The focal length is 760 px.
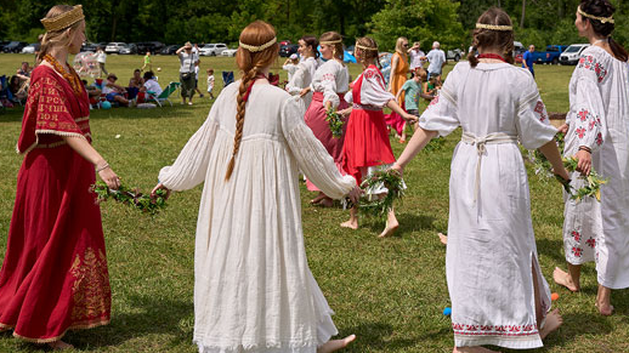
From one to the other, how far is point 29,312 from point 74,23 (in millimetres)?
1823

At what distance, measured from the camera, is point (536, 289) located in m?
4.78

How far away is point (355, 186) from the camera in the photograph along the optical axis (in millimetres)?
4595

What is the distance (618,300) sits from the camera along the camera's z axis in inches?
227

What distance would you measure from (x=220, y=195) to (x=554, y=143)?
2092 mm

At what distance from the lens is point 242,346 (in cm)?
428

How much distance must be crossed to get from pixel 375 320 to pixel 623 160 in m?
2.09

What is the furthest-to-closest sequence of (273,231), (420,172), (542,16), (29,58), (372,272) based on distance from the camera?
(542,16) → (29,58) → (420,172) → (372,272) → (273,231)

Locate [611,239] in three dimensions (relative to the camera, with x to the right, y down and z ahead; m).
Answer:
(2.12, 0.45, 5.40)

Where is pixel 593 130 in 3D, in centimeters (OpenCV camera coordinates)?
(189, -31, 511)

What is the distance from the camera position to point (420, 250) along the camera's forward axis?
7208 mm

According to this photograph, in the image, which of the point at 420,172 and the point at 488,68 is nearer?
the point at 488,68

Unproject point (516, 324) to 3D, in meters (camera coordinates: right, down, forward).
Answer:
(1.21, 0.88, 4.55)

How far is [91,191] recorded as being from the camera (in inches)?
184

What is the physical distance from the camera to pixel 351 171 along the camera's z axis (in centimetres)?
820

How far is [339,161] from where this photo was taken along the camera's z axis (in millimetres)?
8962

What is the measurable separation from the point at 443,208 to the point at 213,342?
5173 millimetres

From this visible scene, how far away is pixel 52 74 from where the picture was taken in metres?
4.73

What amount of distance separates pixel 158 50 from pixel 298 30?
1417cm

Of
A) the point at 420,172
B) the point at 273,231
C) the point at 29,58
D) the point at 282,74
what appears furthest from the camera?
the point at 29,58

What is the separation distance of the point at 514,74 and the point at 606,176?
1376 mm

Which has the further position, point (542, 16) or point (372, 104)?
point (542, 16)

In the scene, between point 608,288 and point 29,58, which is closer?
point 608,288
